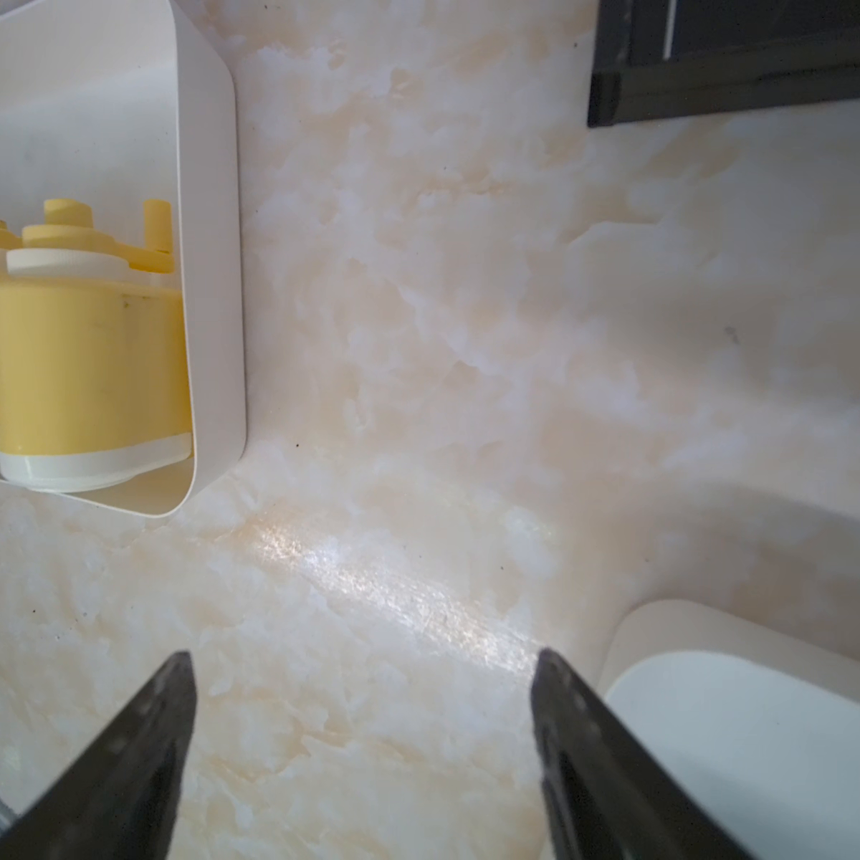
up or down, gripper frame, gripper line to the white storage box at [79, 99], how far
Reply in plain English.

The gripper's vertical error to the white storage box, expressed in its own frame, is 111 mm up.

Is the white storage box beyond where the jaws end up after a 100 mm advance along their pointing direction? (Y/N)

Y

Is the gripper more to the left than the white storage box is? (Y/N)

N

